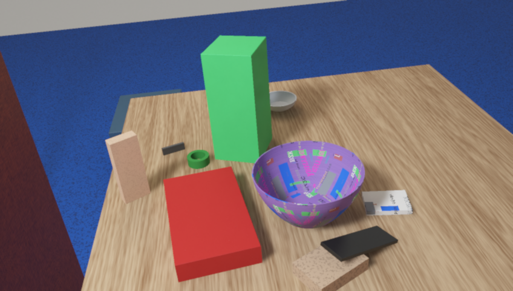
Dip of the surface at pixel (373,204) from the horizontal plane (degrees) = 0
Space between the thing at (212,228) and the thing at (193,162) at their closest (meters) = 0.069
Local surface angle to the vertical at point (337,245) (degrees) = 73
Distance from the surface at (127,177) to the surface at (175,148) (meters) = 0.187
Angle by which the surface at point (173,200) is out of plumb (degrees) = 90
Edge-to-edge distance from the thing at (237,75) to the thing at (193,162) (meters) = 0.012
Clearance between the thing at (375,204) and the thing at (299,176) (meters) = 0.036
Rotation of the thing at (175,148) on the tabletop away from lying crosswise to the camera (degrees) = 25
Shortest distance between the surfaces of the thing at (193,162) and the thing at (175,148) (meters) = 0.047
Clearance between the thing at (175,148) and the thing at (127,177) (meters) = 0.121
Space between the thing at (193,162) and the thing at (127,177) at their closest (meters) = 0.106
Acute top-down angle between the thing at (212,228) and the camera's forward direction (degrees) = 12
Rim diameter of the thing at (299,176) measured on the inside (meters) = 0.190
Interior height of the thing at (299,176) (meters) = 0.087
